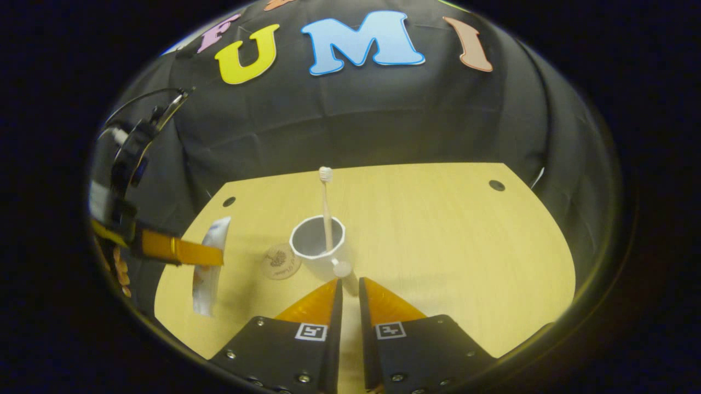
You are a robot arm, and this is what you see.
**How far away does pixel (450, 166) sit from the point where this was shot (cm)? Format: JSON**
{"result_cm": 50.8}

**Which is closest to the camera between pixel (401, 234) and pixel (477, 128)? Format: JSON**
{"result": "pixel (401, 234)"}

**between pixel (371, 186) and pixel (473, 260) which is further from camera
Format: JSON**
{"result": "pixel (371, 186)"}

